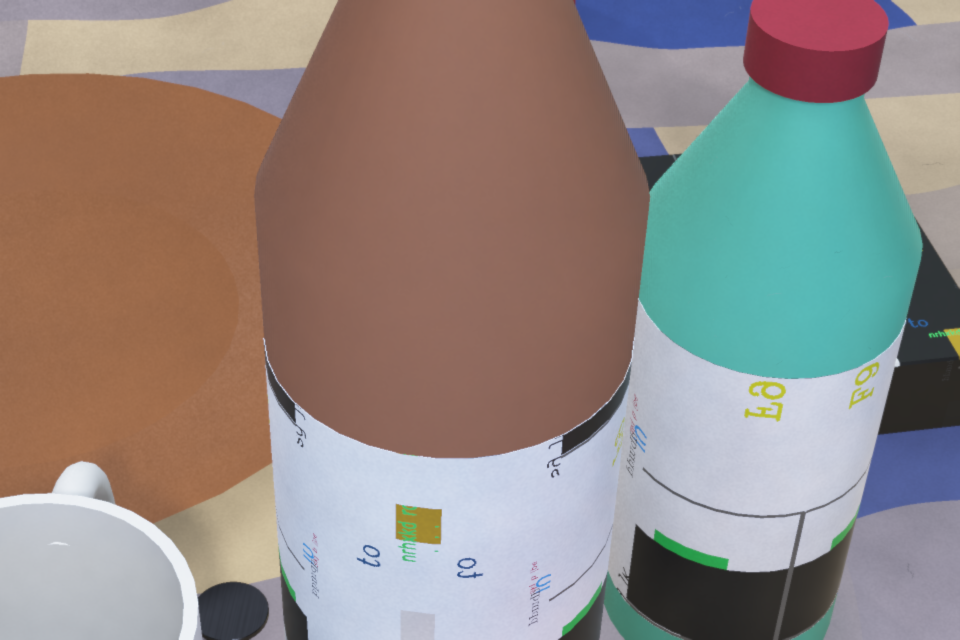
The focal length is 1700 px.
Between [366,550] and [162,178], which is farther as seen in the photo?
[162,178]

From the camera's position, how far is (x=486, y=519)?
1.093 feet

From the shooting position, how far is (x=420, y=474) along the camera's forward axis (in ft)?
1.064

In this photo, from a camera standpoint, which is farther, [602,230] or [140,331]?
[140,331]

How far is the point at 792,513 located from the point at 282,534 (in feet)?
0.438

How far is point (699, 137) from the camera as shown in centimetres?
40.1

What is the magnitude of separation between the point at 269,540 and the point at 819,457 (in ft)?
0.570

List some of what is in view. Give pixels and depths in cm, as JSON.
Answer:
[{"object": "coin", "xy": [232, 611], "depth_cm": 48.1}]

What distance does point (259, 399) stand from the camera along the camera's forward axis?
1.749 feet

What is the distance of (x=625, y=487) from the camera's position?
451mm

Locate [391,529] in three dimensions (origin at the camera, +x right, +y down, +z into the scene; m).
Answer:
(-0.018, 0.041, 0.336)

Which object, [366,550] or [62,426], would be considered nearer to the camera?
[366,550]

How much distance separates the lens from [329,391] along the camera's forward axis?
0.320 metres

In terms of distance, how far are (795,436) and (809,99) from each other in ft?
0.281

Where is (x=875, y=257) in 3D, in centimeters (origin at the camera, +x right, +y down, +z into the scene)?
(9.0, -1.4, 38.6)

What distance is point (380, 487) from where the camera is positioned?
1.081ft

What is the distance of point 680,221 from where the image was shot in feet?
1.293

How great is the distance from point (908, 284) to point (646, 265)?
2.41 inches
